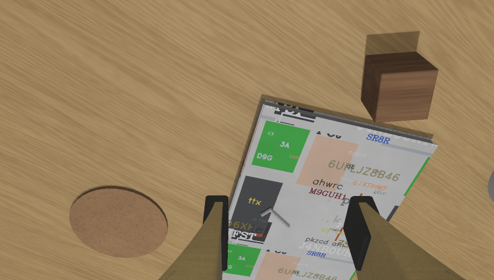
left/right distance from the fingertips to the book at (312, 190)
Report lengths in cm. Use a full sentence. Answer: Taken left-right from the claw, the book at (312, 190) is located 5.6 cm to the right.
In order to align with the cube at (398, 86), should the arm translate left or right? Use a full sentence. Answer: The lateral correction needed for the cube at (398, 86) is to the right.
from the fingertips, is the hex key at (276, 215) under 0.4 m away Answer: yes
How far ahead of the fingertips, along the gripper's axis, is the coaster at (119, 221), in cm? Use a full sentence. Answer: For the fingertips to be even with the coaster at (119, 221), the arm must advance 19.1 cm.
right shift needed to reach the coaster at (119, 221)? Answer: no
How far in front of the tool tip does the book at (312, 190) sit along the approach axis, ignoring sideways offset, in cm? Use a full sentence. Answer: Ignoring sideways offset, the book at (312, 190) is ahead of the fingertips along the approach axis by 18.4 cm.
